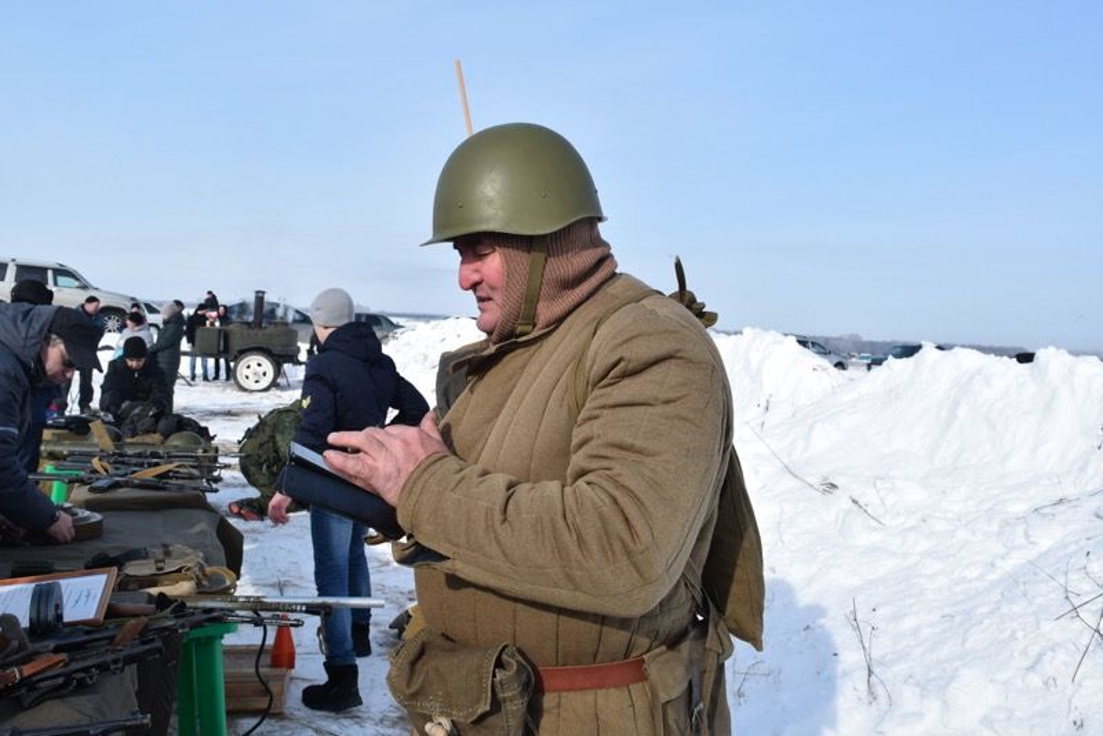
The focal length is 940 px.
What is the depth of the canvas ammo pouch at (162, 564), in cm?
366.4
